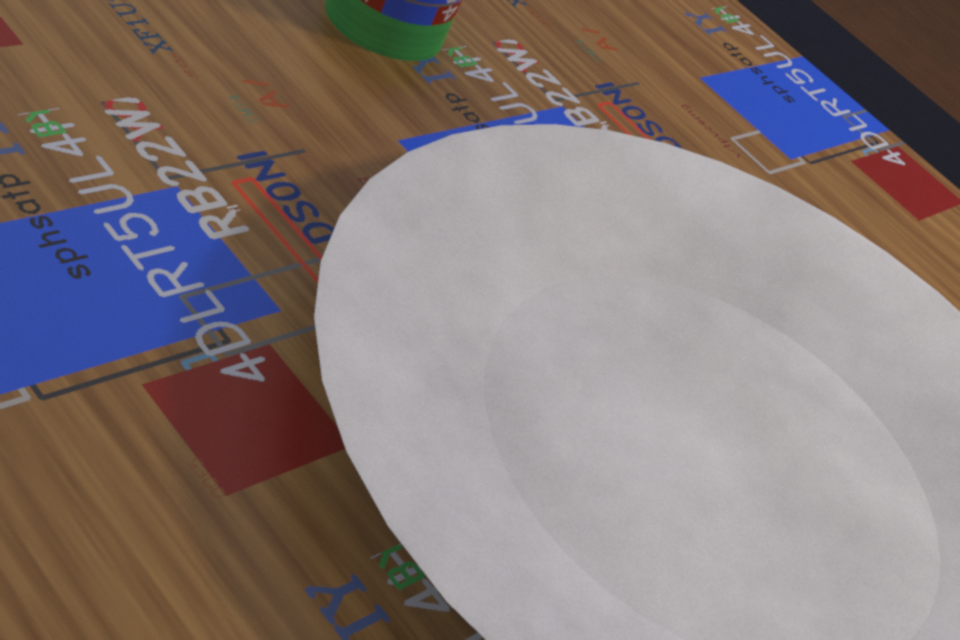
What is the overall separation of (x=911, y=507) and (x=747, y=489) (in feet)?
0.18

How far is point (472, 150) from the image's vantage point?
1.394 ft

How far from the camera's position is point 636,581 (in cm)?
34.5

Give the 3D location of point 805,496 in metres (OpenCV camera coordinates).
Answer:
(0.091, 0.049, 0.393)

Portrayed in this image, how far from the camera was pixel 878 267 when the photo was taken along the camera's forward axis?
1.536 feet

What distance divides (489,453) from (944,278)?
241 mm

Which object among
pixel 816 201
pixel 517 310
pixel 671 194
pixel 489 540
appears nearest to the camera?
pixel 489 540

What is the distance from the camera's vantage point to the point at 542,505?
351 mm

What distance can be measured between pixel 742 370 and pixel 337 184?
0.438 feet

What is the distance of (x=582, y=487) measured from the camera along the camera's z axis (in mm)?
361

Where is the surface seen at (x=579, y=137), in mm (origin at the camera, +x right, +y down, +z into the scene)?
(32, -59, 452)

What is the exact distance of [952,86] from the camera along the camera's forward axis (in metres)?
2.71

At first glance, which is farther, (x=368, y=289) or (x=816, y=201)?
(x=816, y=201)

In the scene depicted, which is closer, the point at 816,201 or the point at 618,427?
the point at 618,427

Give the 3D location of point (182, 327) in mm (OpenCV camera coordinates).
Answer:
(-75, 2, 354)

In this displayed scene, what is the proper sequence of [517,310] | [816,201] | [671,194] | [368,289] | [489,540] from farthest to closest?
1. [816,201]
2. [671,194]
3. [517,310]
4. [368,289]
5. [489,540]

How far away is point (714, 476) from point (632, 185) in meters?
0.11

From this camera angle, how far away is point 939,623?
0.37 m

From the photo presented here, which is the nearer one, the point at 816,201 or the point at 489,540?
the point at 489,540

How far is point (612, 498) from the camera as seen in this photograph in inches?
14.28

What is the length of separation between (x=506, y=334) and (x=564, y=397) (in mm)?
25

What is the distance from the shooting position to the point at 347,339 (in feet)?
1.13
